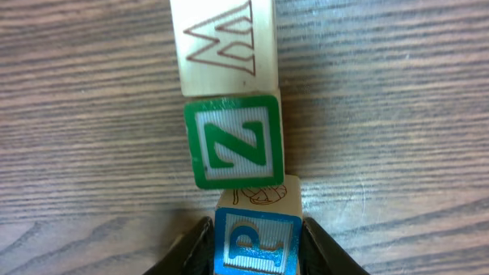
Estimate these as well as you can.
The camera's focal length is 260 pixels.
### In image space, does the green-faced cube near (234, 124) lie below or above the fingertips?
above

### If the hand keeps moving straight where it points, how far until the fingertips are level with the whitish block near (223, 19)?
about 1 centimetre

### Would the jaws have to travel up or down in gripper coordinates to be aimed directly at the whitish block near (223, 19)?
up

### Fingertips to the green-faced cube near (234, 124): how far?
about 4 centimetres

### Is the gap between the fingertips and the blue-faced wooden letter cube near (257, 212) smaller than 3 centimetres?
yep

